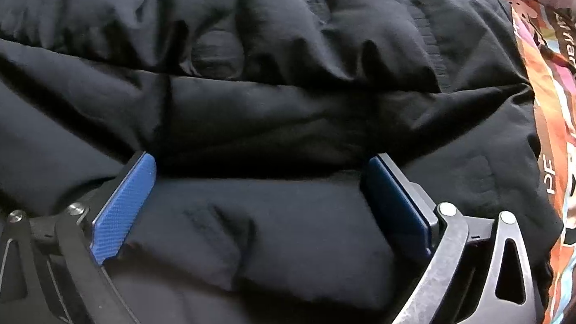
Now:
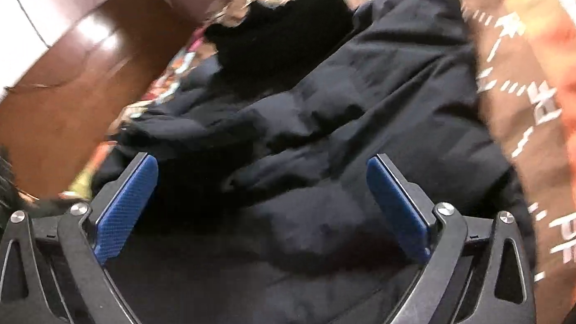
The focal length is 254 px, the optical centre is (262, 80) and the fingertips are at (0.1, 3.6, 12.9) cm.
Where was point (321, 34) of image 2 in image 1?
out of view
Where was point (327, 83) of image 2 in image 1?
[385, 7]
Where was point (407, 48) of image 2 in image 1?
[493, 37]
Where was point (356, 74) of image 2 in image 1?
[423, 23]
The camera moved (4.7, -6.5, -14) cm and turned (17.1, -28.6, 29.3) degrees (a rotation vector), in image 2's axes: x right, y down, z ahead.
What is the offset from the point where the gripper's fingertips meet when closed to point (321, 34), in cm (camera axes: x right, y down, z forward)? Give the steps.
In image 1: out of view, so can't triangulate
Estimated depth ≈ 32.2 cm
Right of the camera ≈ 7.6 cm
Down from the camera ≈ -6.0 cm
Offset = (right, down, depth) − fingertips = (7.6, -6.0, 32.2) − (0.1, 3.6, 12.9) = (7.5, -9.6, 19.3) cm
Would the fingertips close on that exact spot? no
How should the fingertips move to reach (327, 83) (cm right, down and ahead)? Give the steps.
In image 1: (385, 7)
Lens distortion: significant, but it mostly cancels in the depth
Corrected for the turn = (385, 7) rotated by (-17.1, 28.6, -29.3) degrees = (519, -35)
Parallax in x = 519 − 327 = 192 px
Pixels from centre = 519 − 262 = 257 px
Depth = (focal length × move right − pixels from centre × move ahead) / parallax = (254 × 4.7 − 257 × (-14)) / 192 = (1193.8 − (-3598)) / 192 = 4791.8 / 192 = 25.0 cm
Right of the camera = (x − centre x) × depth / focal length = (327 − 262) × 25.0 / 254 = 6.4 cm
Down from the camera = (y − centre y) × depth / focal length = (83 − 80) × 25.0 / 254 = 0.3 cm
Offset = (right, down, depth) − fingertips = (6.4, 0.3, 25.0) − (0.1, 3.6, 12.9) = (6.3, -3.3, 12.1) cm
Would the fingertips close on that exact spot? no
